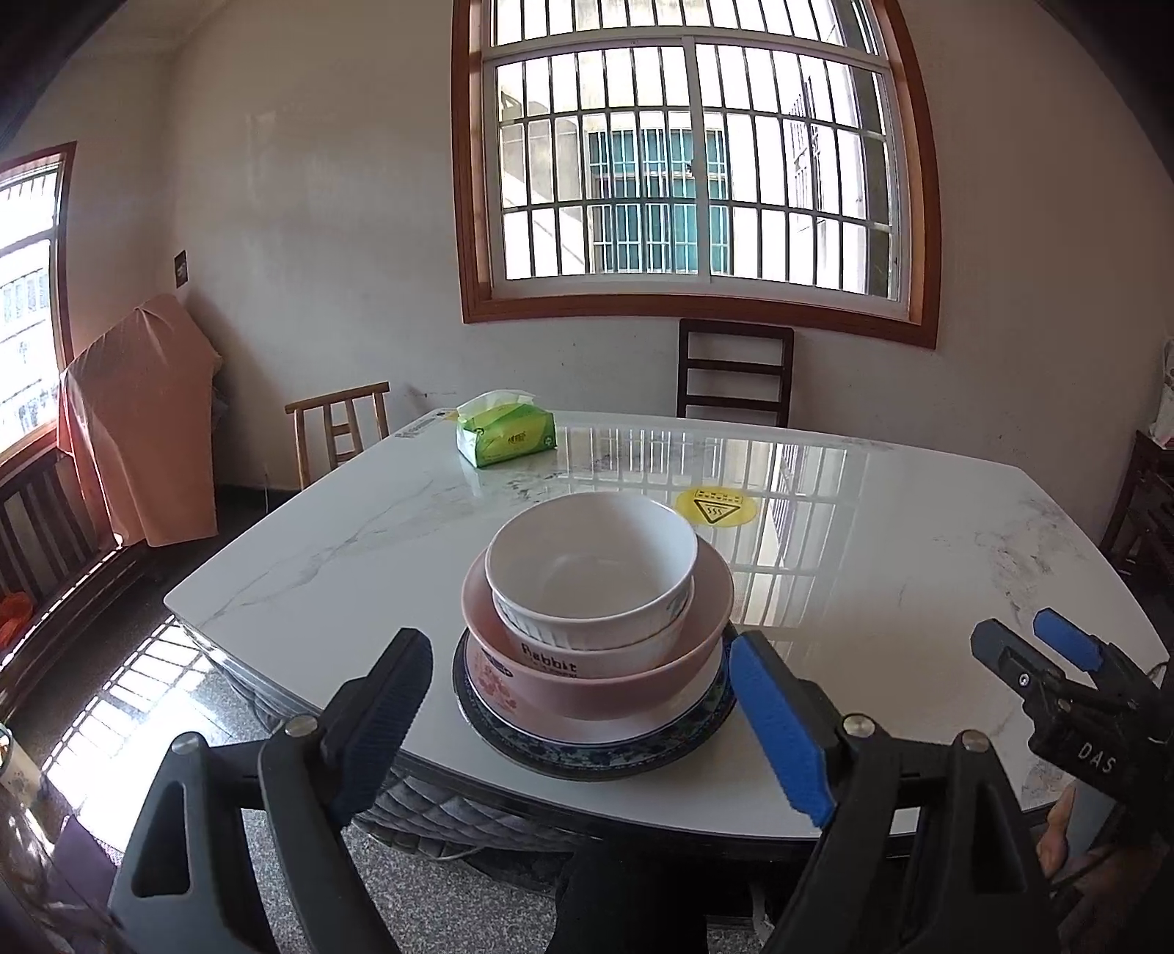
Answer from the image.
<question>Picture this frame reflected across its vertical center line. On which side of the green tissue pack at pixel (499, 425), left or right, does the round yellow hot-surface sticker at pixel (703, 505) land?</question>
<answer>left</answer>
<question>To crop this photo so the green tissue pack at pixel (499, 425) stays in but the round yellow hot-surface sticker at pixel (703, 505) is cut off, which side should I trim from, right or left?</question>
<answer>right</answer>
